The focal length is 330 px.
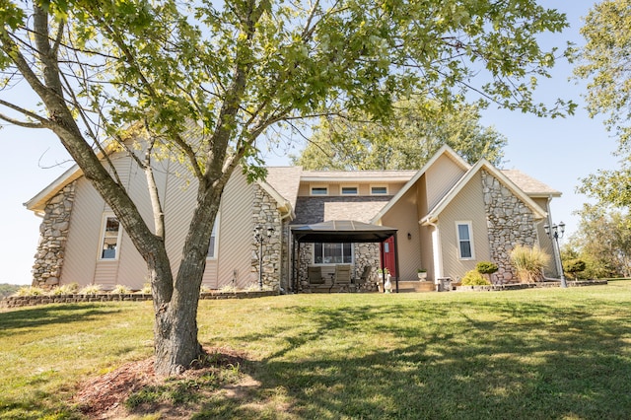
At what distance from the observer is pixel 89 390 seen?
12.5ft

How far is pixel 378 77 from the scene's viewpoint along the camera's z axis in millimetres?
3959

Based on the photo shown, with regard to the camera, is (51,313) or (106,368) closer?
(106,368)

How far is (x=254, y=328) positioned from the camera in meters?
6.23

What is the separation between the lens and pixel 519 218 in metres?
14.3

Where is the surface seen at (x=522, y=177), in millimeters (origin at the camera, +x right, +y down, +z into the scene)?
(11262, -1747, 18203)

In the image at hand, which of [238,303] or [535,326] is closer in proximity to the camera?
[535,326]

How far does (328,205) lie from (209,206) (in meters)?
13.3

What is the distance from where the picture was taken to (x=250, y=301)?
9.82 metres

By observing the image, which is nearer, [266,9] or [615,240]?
[266,9]

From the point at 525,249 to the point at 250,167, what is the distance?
13011 millimetres

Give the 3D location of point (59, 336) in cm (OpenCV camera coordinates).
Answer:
(-465, 230, 607)

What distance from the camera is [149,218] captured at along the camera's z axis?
13.0 m

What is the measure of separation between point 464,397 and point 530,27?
4531 millimetres

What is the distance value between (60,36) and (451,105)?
213 inches

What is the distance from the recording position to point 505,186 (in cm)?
1457

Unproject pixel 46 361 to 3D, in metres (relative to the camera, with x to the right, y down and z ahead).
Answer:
(-3.83, 2.16, 4.76)

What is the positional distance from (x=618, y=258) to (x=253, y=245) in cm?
2868

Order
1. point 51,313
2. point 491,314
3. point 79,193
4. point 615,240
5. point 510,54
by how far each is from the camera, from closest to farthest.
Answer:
point 510,54 < point 491,314 < point 51,313 < point 79,193 < point 615,240

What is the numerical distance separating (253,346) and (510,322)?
178 inches

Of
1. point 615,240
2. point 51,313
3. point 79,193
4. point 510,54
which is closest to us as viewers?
point 510,54

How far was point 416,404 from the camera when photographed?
3.21 metres

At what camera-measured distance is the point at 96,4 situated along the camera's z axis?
3.33 m
